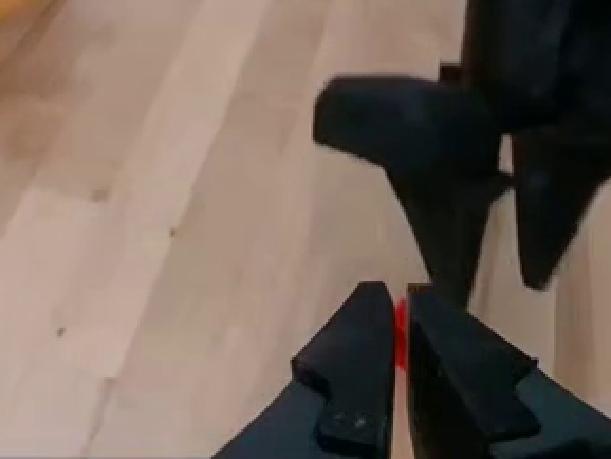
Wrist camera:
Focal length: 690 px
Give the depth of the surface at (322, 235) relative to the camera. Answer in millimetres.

427 millimetres

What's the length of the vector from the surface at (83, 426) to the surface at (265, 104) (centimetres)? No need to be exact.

24 centimetres

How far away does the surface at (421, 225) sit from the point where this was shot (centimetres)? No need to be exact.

29 centimetres

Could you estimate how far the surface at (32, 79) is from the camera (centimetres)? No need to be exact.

46 centimetres

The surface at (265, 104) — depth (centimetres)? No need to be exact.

48 centimetres

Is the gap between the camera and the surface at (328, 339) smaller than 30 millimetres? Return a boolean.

false

